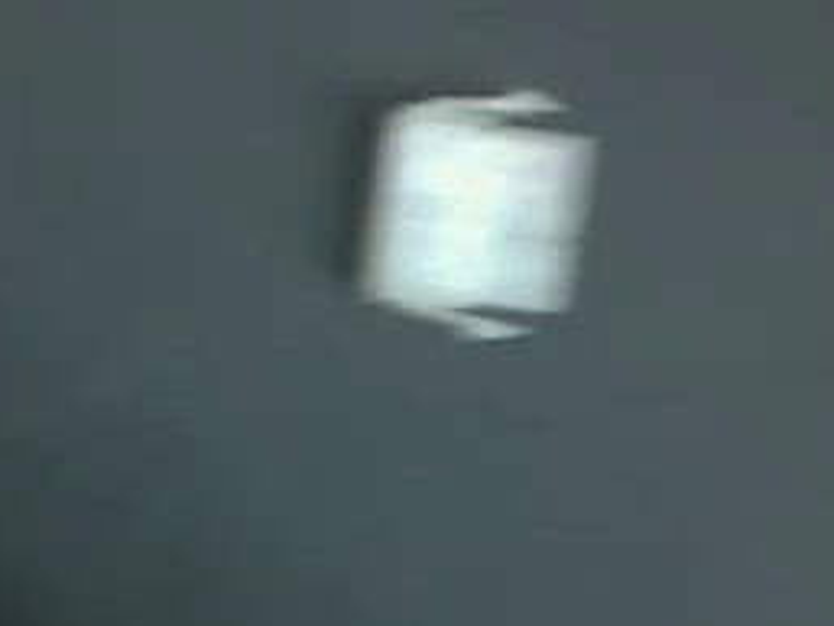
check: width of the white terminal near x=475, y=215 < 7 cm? Yes.
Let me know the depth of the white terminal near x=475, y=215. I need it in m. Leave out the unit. 0.251
